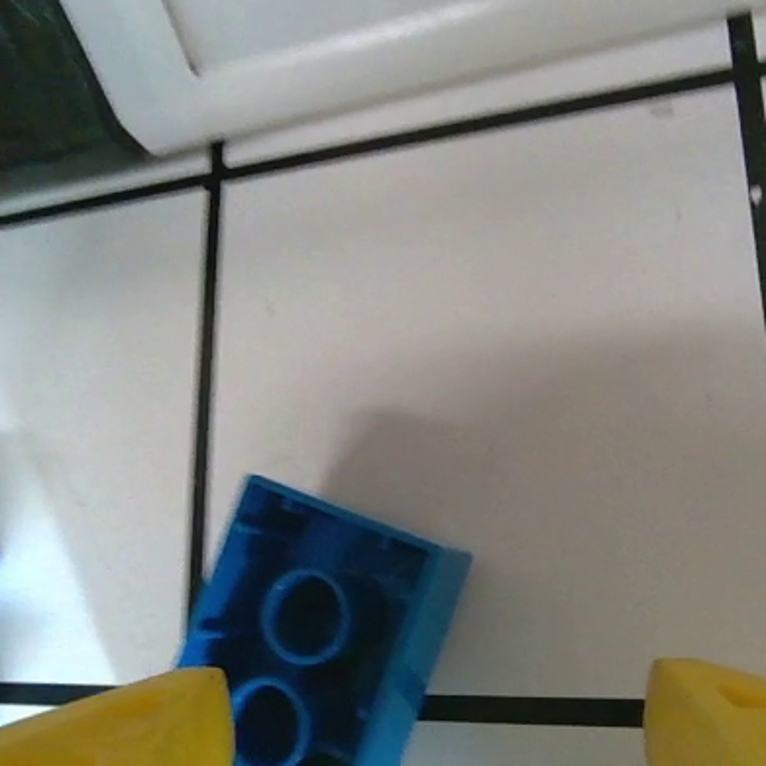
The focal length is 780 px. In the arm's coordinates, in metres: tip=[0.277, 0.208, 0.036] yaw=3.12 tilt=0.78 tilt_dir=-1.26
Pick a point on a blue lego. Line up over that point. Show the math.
Blue lego: at (311, 658)
Where the gripper would land: (491, 690)
Error right in the image ≈ -0.020 m
Error up in the image ≈ 0.005 m
Image right, in the arm's axes = (cos(yaw), sin(yaw)) = (cos(3.12), sin(3.12)) = (-1.000, 0.022)
Image up, in the arm's axes = (-sin(yaw), cos(yaw)) = (-0.022, -1.000)
Move = error right × image right + error up × image up = -0.020 × (-1.000, 0.022) + 0.005 × (-0.022, -1.000) = (0.020, -0.005) m
Target = tip + move = (0.277, 0.208) + (0.020, -0.005) = (0.297, 0.203) m
Distance to move = √(0.020² + (-0.005)²) = 0.021 m
Lined up to begin with (within 0.02 m)? 0.021 ≥ 0.02, so no
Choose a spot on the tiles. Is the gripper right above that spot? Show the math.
Tiles: at (576, 435)
Where the gripper would land: (491, 690)
Error right in the image ≈ 0.015 m
Error up in the image ≈ 0.038 m
Image right, in the arm's axes = (cos(yaw), sin(yaw)) = (cos(3.12), sin(3.12)) = (-1.000, 0.022)
Image up, in the arm's axes = (-sin(yaw), cos(yaw)) = (-0.022, -1.000)
Move = error right × image right + error up × image up = 0.015 × (-1.000, 0.022) + 0.038 × (-0.022, -1.000) = (-0.016, -0.038) m
Target = tip + move = (0.277, 0.208) + (-0.016, -0.038) = (0.261, 0.170) m
Distance to move = √((-0.016)² + (-0.038)²) = 0.041 m
Lined up (within 0.02 m)? 0.041 ≥ 0.02, so no
